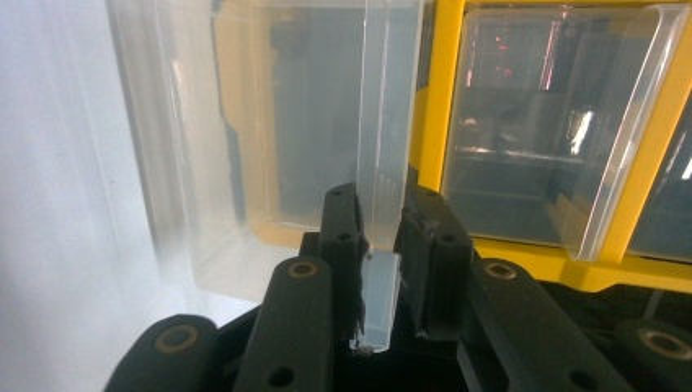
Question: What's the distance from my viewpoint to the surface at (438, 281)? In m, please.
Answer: It's roughly 0.076 m from the lens.

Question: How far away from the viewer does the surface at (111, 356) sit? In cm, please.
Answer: It's roughly 14.3 cm from the lens.

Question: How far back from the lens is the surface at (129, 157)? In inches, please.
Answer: 5.5 in or so.

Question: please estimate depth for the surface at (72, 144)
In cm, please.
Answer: Close to 11.6 cm.

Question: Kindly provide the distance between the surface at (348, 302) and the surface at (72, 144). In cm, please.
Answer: Straight line: 10.6 cm.

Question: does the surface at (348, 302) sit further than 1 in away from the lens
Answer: yep

